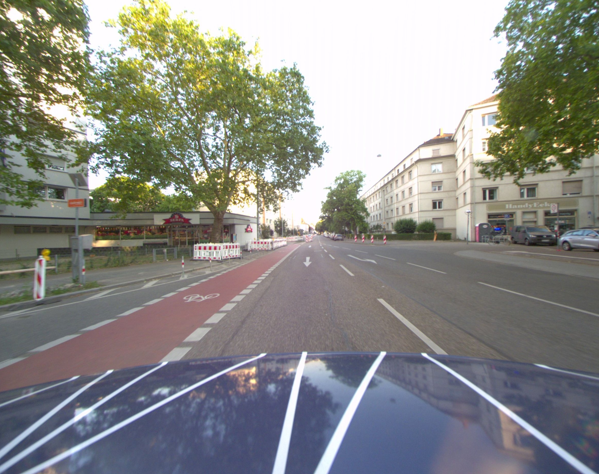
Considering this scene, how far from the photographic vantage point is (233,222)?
967 inches

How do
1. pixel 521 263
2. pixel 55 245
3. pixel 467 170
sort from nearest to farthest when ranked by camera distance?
pixel 521 263 < pixel 55 245 < pixel 467 170

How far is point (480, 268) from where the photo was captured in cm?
1004

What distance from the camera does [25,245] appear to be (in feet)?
65.6

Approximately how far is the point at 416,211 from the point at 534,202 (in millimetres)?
15774

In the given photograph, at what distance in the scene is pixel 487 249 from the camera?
18.7 meters

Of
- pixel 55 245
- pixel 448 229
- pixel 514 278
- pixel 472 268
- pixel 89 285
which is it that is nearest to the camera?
pixel 514 278

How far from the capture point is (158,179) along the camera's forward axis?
43.1 ft

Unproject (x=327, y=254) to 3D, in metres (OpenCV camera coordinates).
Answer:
(2.27, 1.34, 18.21)

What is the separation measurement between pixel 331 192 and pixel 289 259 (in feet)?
136

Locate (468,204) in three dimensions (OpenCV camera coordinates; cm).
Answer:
(2210, -432, 2980)

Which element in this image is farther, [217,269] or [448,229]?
[448,229]

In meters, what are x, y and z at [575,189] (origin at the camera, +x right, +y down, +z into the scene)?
(29.95, -5.19, 24.42)

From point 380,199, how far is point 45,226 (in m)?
62.7

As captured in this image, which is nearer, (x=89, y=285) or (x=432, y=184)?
(x=89, y=285)

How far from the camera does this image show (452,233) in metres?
29.5

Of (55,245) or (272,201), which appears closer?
(55,245)

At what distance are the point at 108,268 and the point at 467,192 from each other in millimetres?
37508

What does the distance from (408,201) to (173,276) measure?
43.5m

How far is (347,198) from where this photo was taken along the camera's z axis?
52.4m

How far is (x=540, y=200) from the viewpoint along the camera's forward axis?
2550cm

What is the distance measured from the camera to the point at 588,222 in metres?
23.9

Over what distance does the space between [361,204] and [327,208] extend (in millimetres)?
9575
